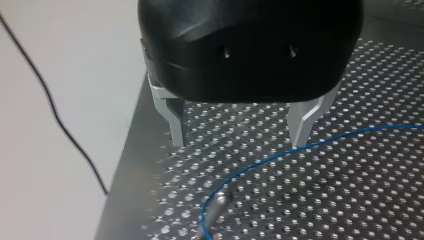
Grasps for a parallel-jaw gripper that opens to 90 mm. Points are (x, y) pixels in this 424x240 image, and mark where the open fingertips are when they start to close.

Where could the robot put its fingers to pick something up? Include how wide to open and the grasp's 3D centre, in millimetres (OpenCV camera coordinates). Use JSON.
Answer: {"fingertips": [[37, 95], [57, 86]], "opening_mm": 27, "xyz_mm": [-225, -52, 410]}

